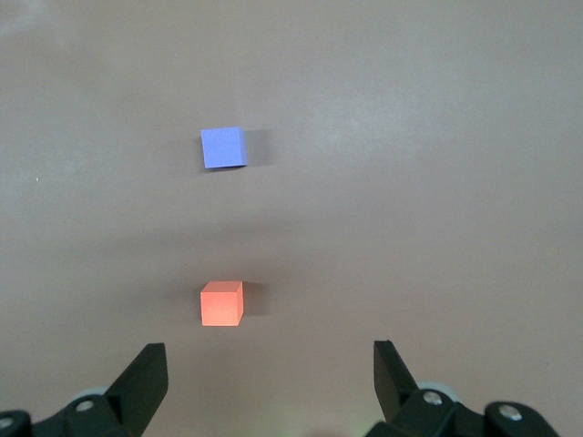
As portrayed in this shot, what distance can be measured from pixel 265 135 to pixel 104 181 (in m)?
0.301

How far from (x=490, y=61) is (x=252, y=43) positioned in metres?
0.395

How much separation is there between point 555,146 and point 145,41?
2.354ft

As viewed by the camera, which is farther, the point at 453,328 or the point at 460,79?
the point at 453,328

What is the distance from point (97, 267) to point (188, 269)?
0.560 ft

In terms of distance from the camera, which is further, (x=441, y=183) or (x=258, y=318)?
(x=258, y=318)

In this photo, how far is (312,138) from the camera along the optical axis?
606 mm

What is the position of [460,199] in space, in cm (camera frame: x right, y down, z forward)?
(29.2, -3.5, 61.6)

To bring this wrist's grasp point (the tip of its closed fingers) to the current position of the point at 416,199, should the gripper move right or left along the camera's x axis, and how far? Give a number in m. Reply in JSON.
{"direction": "right", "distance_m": 0.227}

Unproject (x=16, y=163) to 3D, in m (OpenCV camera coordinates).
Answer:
(-0.495, -0.101, 0.624)

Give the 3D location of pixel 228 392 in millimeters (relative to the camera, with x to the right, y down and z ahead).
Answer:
(-129, 340, 689)

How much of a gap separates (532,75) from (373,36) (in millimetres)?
271

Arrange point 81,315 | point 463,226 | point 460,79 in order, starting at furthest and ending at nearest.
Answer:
point 81,315 → point 463,226 → point 460,79

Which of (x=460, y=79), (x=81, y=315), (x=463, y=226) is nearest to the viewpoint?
(x=460, y=79)

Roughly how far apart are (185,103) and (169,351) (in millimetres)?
464

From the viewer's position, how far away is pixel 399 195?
618 mm

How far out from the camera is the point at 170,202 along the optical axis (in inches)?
24.79

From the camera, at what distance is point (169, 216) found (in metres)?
0.634

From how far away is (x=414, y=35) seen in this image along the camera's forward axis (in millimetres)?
574

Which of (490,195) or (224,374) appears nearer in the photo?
(490,195)

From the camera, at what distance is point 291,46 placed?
0.582 metres

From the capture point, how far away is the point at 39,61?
1.953 feet

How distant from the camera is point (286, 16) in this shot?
574 mm

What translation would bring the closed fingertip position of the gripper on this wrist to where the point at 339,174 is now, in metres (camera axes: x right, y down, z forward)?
(0.090, -0.139, 0.450)

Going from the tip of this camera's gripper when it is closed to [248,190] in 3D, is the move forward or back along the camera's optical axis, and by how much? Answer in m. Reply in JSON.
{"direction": "forward", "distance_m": 0.459}

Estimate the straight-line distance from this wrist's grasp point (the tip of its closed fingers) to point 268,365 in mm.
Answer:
560

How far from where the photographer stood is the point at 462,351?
2.173 ft
